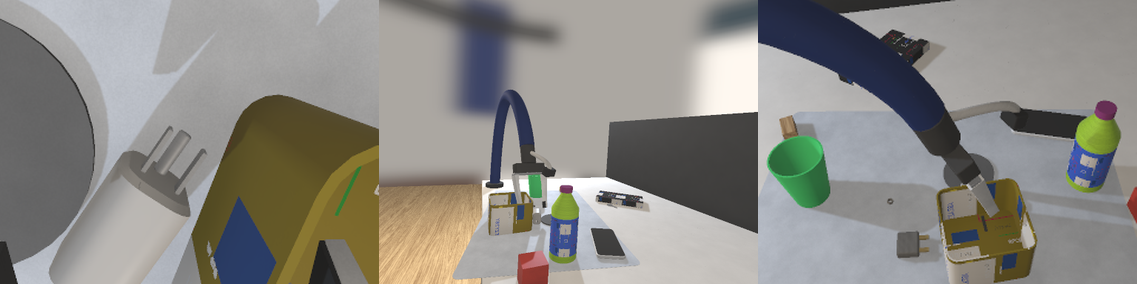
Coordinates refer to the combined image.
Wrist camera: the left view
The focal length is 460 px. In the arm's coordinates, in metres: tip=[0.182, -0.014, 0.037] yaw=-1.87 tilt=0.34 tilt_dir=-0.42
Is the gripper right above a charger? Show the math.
Charger: pixel (124, 228)
Going straight down, the gripper lands at: (163, 249)
Error right in the image ≈ -0.011 m
Error up in the image ≈ 0.009 m
Image right, in the arm's axes = (cos(yaw), sin(yaw)) = (cos(-1.87), sin(-1.87)) = (-0.295, -0.956)
Image up, in the arm's axes = (-sin(yaw), cos(yaw)) = (0.956, -0.295)
Move = error right × image right + error up × image up = -0.011 × (-0.295, -0.956) + 0.009 × (0.956, -0.295) = (0.012, 0.008) m
New position = tip + move = (0.182, -0.014) + (0.012, 0.008) = (0.194, -0.006) m
Distance to move = √(0.012² + 0.008²) = 0.014 m
Lined up (within 0.02 m)? 0.014 < 0.02, so yes
